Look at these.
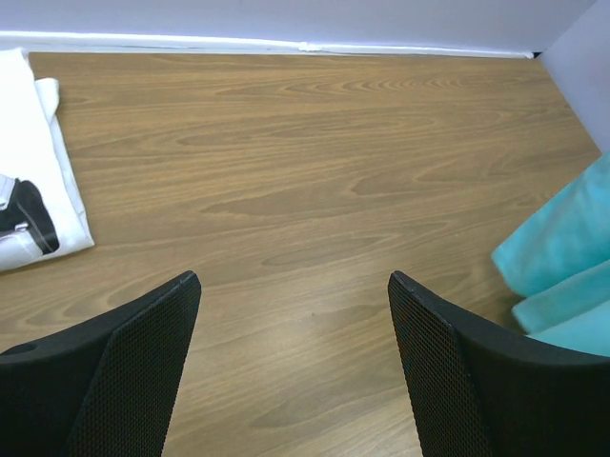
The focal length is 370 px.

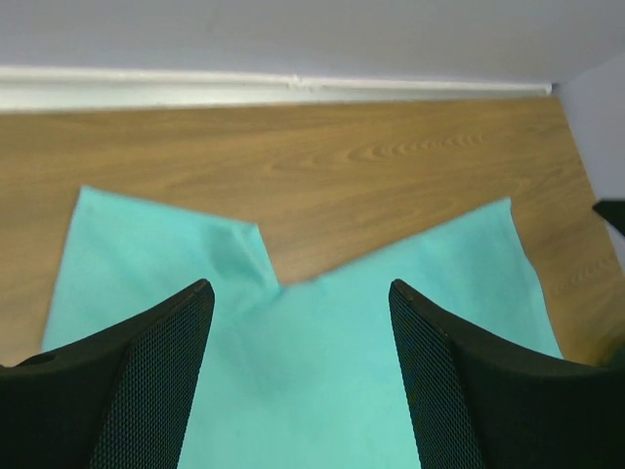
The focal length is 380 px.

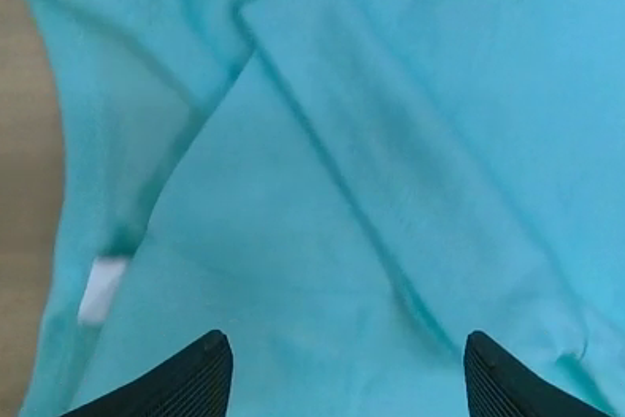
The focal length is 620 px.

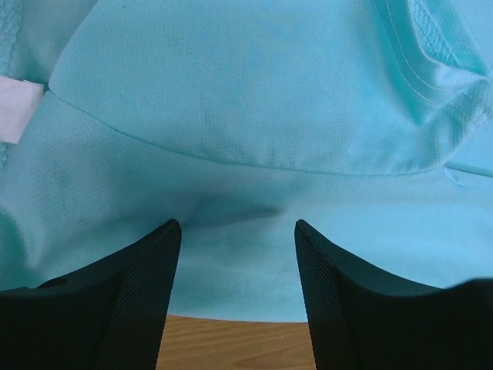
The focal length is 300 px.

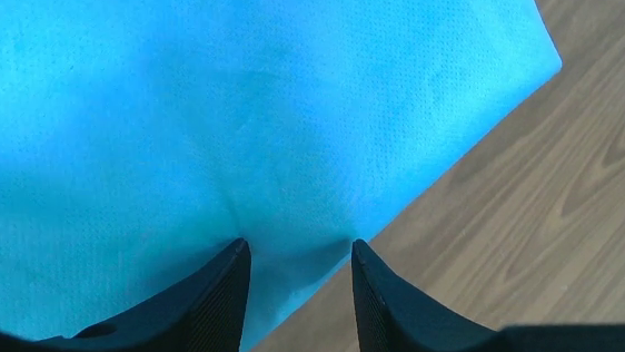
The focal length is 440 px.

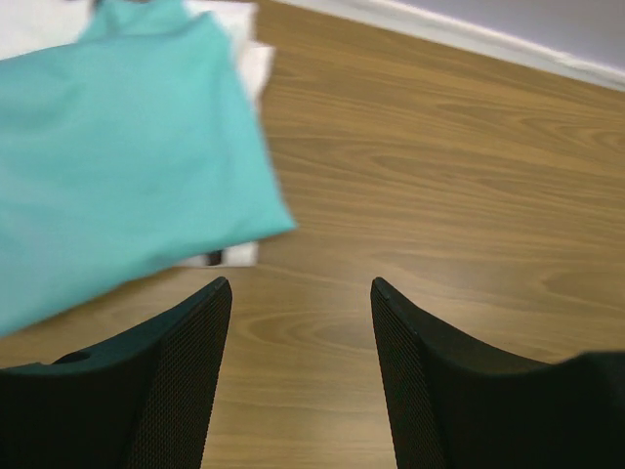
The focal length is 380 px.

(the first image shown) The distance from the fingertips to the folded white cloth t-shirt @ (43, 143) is 32.3 cm.
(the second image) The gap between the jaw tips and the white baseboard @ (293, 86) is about 30.4 cm.
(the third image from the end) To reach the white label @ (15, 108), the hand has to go left.
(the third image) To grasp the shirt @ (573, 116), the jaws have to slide right.
